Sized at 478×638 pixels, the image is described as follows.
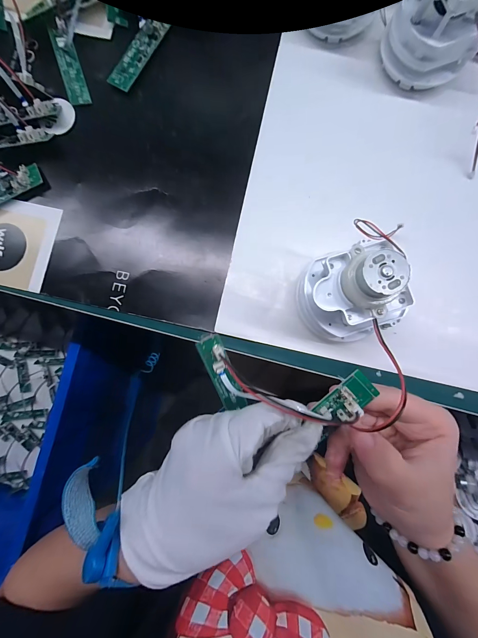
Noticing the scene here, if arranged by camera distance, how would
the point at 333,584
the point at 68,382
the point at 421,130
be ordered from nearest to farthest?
1. the point at 333,584
2. the point at 421,130
3. the point at 68,382

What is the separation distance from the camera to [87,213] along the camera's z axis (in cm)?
23.6

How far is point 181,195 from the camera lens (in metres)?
0.235

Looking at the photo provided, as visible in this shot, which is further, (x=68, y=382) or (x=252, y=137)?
(x=68, y=382)

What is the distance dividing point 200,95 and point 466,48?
0.206m

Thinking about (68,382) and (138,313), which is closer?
(138,313)

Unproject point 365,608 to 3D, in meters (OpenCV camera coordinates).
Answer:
(0.078, 0.178, 0.168)

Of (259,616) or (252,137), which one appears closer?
(259,616)

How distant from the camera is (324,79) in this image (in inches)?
9.23

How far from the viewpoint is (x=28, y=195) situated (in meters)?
0.244

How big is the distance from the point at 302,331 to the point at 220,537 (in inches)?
5.67

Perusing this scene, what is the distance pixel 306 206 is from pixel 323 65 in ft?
0.403

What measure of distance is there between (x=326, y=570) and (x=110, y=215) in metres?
0.319

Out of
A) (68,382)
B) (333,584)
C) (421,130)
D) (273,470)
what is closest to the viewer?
(273,470)

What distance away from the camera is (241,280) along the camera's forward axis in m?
0.223

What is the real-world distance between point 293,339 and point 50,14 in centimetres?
35.1

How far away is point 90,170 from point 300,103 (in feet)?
0.640

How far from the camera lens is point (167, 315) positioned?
0.227 metres

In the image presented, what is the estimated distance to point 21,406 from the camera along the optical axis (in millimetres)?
564

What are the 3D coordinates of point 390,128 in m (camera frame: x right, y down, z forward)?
(0.131, -0.164, 0.234)

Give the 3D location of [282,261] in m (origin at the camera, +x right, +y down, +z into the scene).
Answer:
(0.036, -0.047, 0.226)

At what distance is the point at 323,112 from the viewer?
9.38 inches

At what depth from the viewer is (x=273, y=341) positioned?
0.224m
